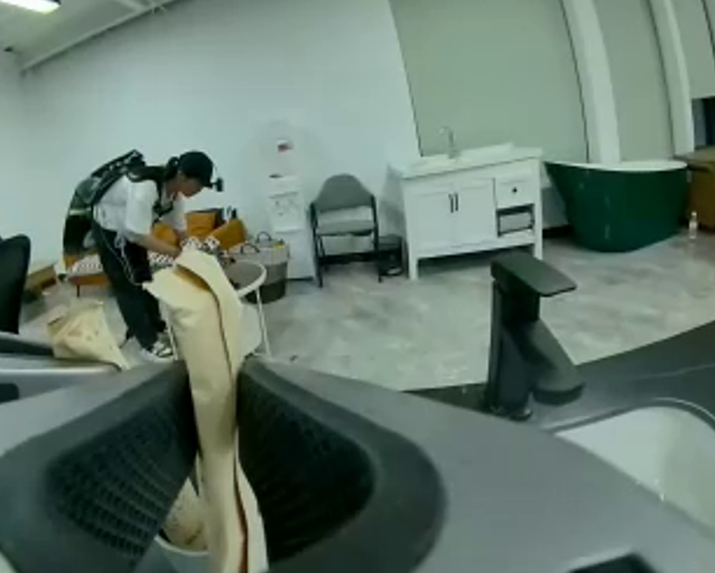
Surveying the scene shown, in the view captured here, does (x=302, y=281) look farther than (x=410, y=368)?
Yes

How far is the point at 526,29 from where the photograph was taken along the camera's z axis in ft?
9.197

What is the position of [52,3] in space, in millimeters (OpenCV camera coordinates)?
(-2084, -2021, 1344)

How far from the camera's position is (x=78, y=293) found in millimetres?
2940

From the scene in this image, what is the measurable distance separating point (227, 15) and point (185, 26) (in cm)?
45.7

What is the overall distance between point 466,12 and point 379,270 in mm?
2407

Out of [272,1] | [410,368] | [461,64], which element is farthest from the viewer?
[461,64]

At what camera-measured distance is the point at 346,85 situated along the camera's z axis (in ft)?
9.292

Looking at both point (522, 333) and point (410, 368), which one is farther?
point (410, 368)

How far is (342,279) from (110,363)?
3029mm

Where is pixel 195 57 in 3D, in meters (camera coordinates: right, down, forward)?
(-1.414, -2.152, 2.617)

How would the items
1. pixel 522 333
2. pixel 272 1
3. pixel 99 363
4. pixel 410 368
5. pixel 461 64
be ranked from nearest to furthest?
pixel 99 363 < pixel 522 333 < pixel 410 368 < pixel 272 1 < pixel 461 64

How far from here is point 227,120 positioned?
9.493 feet

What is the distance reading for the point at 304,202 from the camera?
2947mm

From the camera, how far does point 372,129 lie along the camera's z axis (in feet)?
9.818

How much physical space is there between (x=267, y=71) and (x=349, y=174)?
47.63 inches

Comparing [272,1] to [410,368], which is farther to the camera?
[272,1]

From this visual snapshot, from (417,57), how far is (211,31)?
1942 mm

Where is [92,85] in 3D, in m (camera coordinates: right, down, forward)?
(-2.732, -2.095, 2.605)

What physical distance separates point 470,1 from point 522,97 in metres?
0.967

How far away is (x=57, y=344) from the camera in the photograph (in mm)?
143

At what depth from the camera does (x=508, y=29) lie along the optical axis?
9.166 ft

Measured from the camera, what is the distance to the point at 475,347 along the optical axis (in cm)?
208.6
